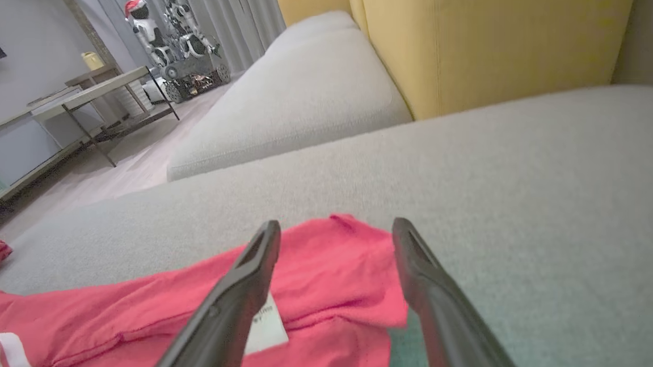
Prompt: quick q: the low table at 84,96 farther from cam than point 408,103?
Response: Yes

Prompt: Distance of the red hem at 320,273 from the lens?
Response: 16.7 cm

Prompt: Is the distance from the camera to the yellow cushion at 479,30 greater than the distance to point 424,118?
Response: No

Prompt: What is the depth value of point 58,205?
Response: 166.4 cm

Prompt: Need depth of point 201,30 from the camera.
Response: 309.9 cm

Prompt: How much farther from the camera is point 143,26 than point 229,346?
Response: 302.9 cm

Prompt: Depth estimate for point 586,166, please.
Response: 21.9 cm

